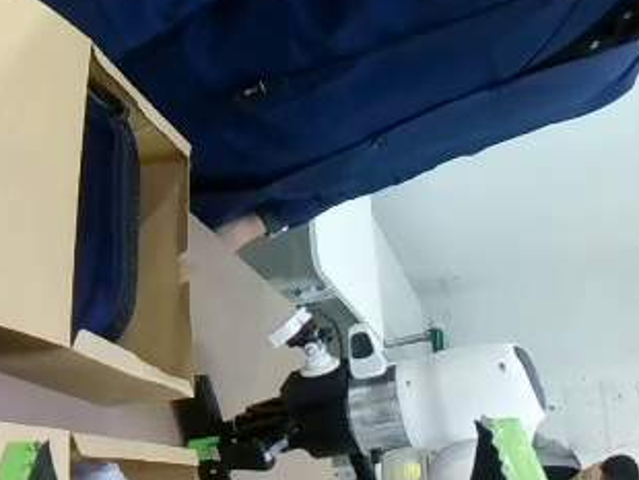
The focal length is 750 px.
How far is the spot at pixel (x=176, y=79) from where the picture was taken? Depth: 0.82 m.
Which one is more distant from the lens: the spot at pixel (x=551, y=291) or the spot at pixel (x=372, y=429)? The spot at pixel (x=551, y=291) is more distant.
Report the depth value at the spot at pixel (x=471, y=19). Somewhere near 0.73 m.
